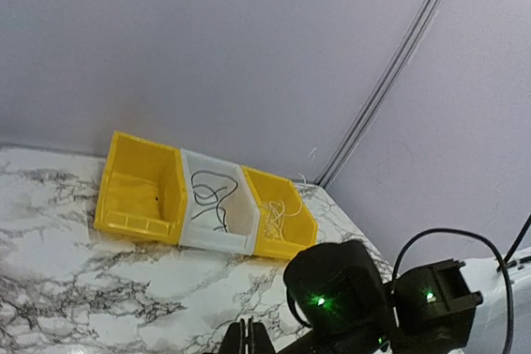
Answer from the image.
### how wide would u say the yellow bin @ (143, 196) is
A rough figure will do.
about 122 millimetres

